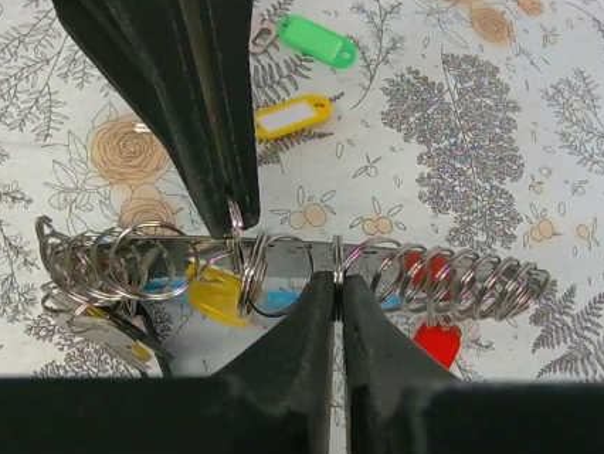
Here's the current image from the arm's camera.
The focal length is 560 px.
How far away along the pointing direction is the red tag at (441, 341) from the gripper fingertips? about 4.5 cm
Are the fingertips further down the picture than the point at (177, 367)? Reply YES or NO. NO
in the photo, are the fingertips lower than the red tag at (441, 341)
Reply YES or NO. NO
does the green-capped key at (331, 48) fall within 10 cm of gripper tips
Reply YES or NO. NO
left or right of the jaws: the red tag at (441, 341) right
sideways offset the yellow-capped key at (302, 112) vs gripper left by 2.1 cm
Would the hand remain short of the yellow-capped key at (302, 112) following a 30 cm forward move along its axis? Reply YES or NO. NO
